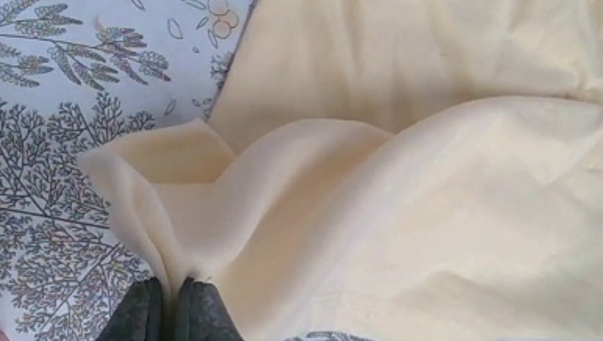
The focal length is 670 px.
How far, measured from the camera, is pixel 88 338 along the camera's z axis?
25.5 centimetres

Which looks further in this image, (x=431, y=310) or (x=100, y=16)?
(x=431, y=310)

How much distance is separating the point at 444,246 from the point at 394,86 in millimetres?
80

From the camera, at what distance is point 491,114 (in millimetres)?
331

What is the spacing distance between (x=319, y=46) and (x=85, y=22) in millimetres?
109

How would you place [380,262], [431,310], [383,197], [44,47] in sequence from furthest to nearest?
1. [431,310]
2. [380,262]
3. [383,197]
4. [44,47]

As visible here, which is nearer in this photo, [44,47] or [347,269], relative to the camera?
[44,47]

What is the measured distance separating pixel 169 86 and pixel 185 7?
33 mm

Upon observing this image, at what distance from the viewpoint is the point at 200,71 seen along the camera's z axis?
281mm

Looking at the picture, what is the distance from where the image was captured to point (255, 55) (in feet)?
0.969

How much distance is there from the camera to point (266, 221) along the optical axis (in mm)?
235

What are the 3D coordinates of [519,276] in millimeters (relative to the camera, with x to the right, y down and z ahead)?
(112, 56, 373)

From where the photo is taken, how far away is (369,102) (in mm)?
329

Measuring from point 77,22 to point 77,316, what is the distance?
115 mm

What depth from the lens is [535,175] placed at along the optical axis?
36.3 cm

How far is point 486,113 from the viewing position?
329mm

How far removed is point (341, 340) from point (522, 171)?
0.409 feet

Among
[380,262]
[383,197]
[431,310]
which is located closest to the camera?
[383,197]

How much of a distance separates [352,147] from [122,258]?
10.3 centimetres

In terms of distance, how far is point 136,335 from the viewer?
0.328ft

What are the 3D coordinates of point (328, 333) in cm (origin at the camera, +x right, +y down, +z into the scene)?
(1.2, 7.7, 32.1)

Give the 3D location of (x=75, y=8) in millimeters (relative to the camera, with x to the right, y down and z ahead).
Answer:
(-87, -62, 251)
